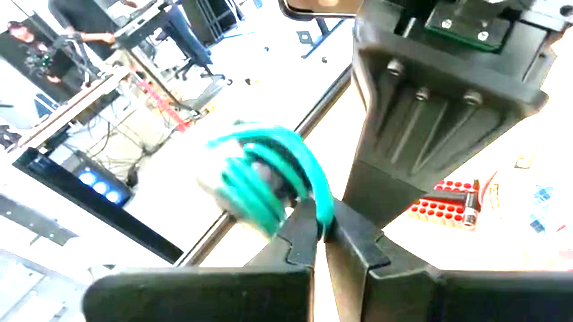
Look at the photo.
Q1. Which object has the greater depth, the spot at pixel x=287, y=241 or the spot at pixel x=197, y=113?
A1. The spot at pixel x=197, y=113.

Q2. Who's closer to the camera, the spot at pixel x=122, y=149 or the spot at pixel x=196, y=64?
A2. The spot at pixel x=122, y=149.

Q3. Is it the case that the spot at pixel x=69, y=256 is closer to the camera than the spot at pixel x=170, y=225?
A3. Yes.

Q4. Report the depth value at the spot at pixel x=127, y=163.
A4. 3.05 meters.

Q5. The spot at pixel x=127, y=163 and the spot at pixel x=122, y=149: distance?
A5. 0.15 meters.

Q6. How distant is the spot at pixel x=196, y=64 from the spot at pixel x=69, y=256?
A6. 2.85 meters.

